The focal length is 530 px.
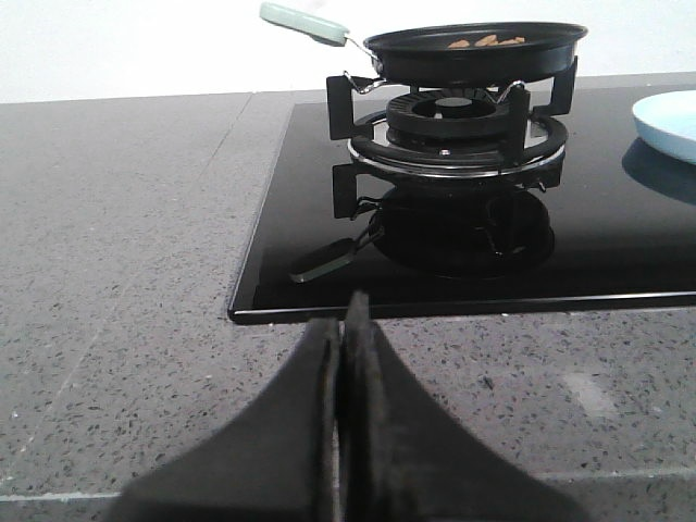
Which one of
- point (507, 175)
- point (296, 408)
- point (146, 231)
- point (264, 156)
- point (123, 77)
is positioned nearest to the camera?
point (296, 408)

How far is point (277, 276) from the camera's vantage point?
0.277 m

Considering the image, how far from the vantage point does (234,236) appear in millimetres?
329

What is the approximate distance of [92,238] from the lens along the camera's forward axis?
336 mm

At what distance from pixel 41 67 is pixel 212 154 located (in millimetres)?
367

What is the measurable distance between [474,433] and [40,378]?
0.173 m

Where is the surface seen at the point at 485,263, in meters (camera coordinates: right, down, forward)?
(0.071, 0.014, 0.277)

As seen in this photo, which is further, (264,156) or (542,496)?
(264,156)

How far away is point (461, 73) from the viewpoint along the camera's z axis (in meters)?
0.352

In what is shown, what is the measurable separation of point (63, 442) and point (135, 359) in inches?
1.75

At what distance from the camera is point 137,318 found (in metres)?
0.255

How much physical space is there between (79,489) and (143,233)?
19.2cm

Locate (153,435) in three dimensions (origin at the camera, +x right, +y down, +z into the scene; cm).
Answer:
(-6.9, 7.0, 19.0)

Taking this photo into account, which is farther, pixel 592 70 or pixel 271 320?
pixel 592 70

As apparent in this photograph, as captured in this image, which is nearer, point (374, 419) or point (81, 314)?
point (374, 419)

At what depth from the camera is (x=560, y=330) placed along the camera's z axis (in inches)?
9.07

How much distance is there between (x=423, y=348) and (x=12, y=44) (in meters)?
0.695

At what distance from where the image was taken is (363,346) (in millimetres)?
104

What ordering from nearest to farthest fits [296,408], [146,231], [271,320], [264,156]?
[296,408], [271,320], [146,231], [264,156]

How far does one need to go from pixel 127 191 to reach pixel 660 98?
45.3 centimetres

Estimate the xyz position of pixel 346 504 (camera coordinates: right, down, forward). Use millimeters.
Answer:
(0, 48, 96)

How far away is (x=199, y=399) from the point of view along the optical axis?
0.670ft

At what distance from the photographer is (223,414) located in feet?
0.644
